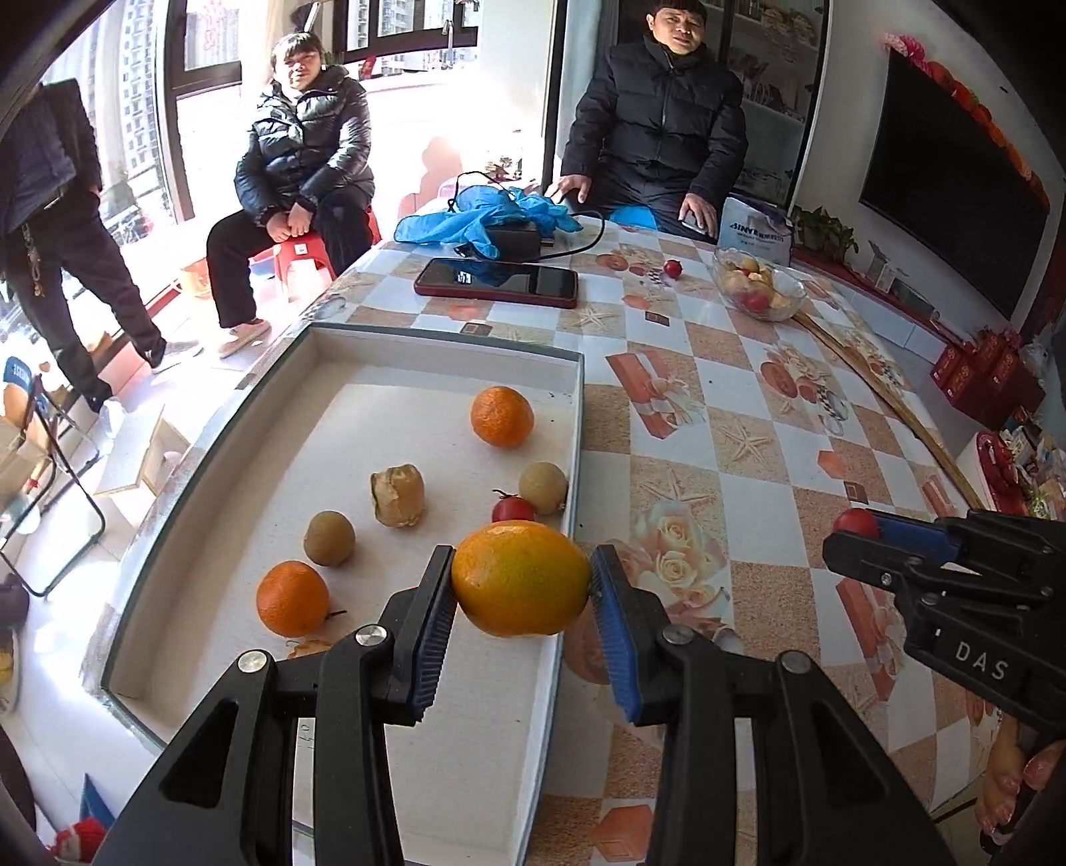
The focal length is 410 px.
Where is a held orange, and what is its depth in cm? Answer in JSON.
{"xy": [520, 577], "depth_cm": 9.6}
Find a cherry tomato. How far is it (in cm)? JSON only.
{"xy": [511, 509], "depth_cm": 19.9}
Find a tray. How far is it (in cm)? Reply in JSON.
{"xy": [319, 339], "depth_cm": 27.7}
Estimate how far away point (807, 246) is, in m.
1.586
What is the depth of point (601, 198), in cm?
108.2
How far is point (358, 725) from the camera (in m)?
0.051
